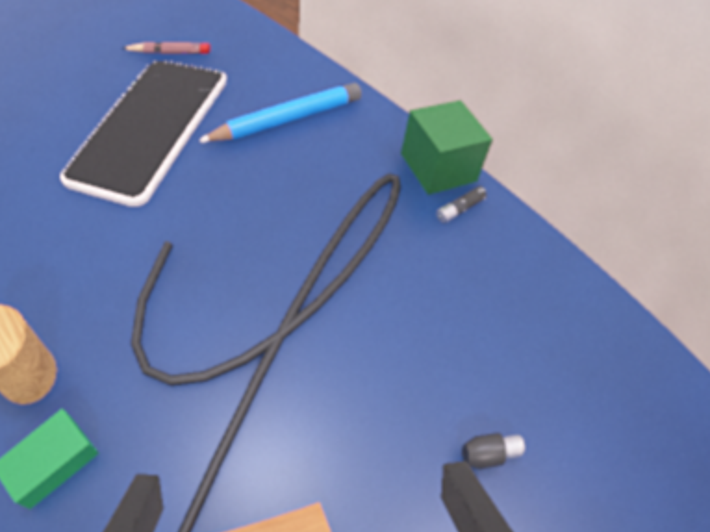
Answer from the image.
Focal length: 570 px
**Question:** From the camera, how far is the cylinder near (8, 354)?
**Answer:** It's about 25.6 centimetres away.

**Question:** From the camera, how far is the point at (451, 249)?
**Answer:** It's about 39.3 centimetres away.

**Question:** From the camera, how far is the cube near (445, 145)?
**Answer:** It's about 38.5 centimetres away.

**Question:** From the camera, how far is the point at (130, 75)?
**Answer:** It's about 46.9 centimetres away.

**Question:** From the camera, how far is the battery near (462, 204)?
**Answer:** It's about 40.4 centimetres away.

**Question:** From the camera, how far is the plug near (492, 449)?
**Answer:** It's about 29.5 centimetres away.

